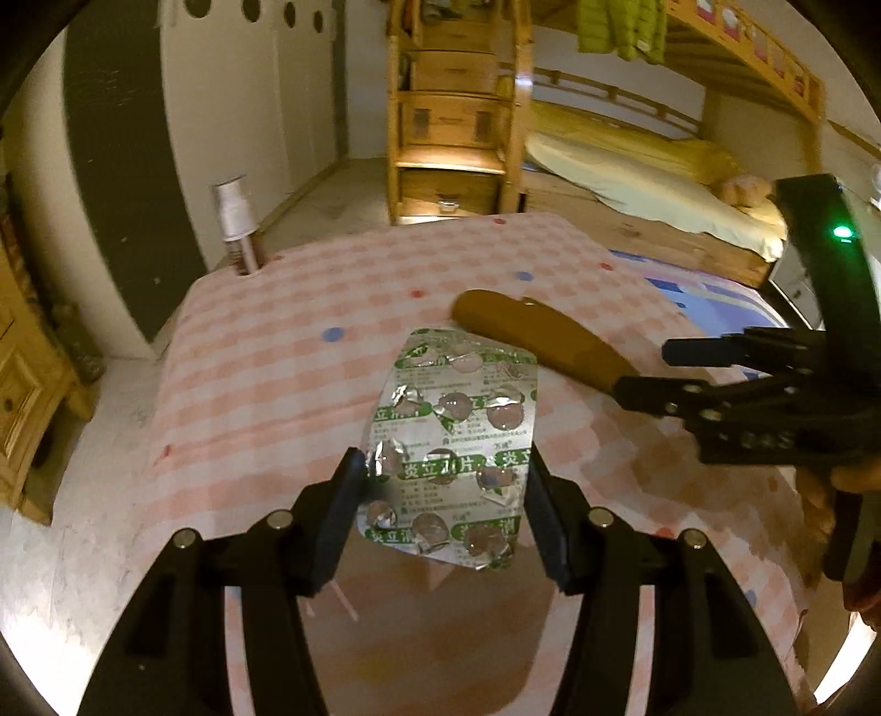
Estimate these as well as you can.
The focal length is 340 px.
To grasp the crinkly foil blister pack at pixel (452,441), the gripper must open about 5.9cm.
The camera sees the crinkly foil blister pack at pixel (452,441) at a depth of 11.3cm.
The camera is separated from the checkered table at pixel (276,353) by 20.4cm.
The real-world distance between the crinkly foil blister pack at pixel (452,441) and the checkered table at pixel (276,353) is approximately 14.9cm.
